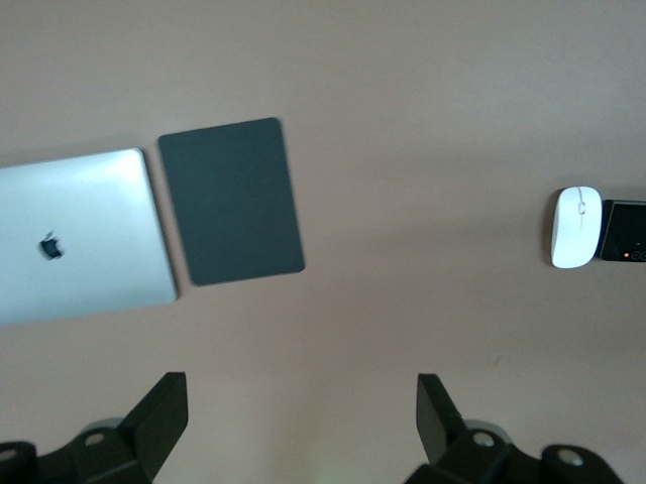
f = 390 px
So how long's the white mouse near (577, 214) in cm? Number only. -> 11.2
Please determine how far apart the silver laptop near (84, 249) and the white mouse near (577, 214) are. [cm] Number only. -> 66.1
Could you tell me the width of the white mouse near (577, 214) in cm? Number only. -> 6.2
